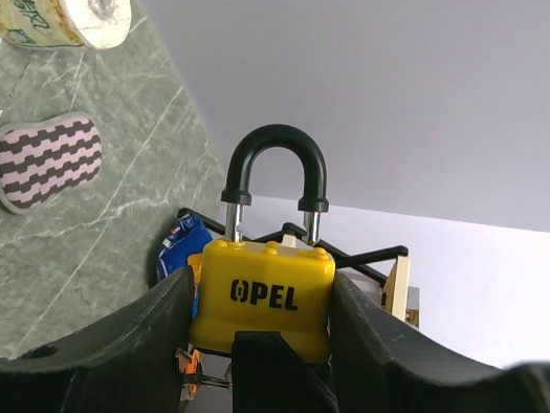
Comparing point (x=128, y=181) and the shackle at pixel (x=275, y=135), the more distant object is point (x=128, y=181).
Point (x=184, y=342) has a depth from the camera of 118 mm.
The extra depth of point (x=183, y=246) over point (x=3, y=319) is 293 mm.
